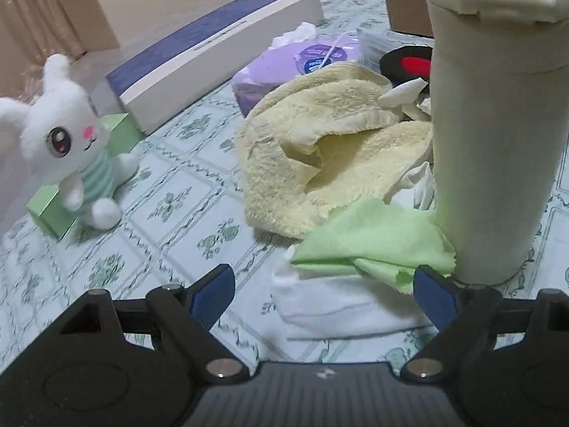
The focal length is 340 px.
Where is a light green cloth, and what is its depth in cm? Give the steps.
Pixel: (371, 243)
Edges: (313, 229), (456, 260)
Apparent size = √((456 − 313)² + (260 − 229)²) = 146 px
Real size ≈ 8.2 cm
Distance from the camera = focal length × real size / apparent size = 340 × 8.2 / 146 = 19.1 cm
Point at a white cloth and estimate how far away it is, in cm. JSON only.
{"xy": [334, 307], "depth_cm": 18.5}
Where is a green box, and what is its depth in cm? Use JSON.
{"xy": [53, 211], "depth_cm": 31.5}
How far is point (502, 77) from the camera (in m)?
0.100
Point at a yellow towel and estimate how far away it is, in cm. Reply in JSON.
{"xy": [334, 158], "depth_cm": 26.6}
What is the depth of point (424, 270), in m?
0.126
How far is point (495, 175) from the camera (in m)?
0.129
